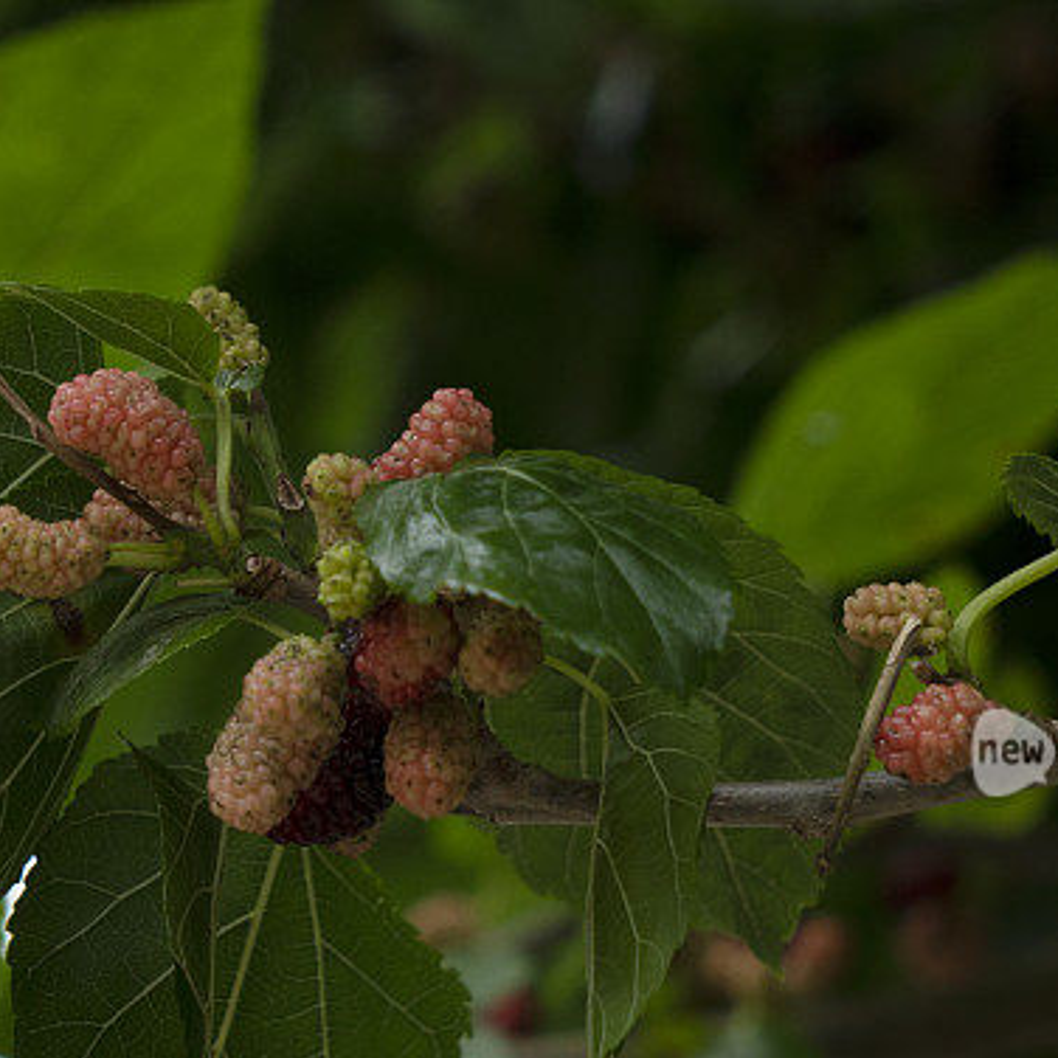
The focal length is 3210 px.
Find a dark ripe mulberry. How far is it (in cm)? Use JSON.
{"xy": [344, 780], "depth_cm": 31.4}
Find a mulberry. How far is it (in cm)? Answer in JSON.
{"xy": [277, 735], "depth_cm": 30.1}
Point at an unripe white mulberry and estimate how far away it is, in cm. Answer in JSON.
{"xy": [35, 552], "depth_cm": 30.2}
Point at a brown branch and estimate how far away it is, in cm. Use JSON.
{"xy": [817, 794], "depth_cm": 31.3}
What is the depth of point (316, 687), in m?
0.30
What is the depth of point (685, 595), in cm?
28.6
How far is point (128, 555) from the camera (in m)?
0.31
